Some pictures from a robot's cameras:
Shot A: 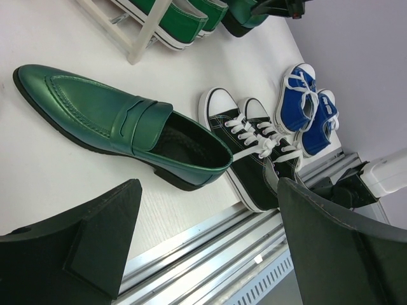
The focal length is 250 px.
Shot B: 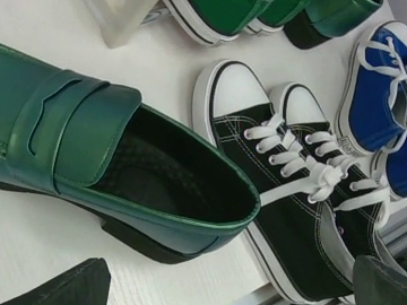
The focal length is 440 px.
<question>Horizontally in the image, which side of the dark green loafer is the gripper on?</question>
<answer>Right.</answer>
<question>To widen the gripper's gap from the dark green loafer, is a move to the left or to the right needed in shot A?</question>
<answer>Right.</answer>
